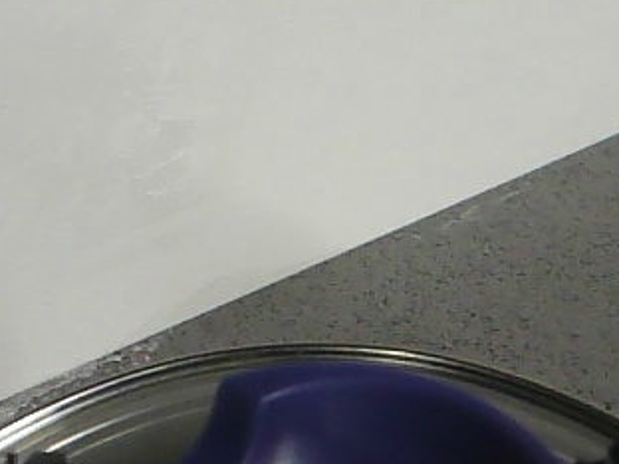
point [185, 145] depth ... 41.2 cm
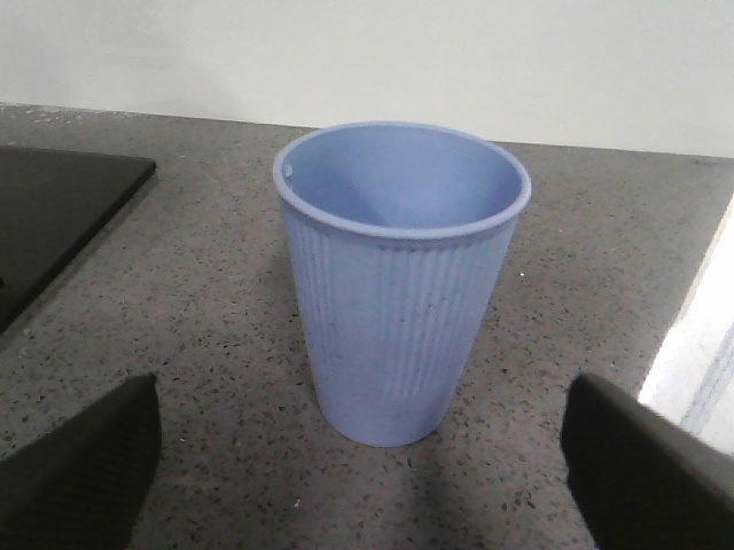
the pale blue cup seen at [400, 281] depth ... 15.6 cm
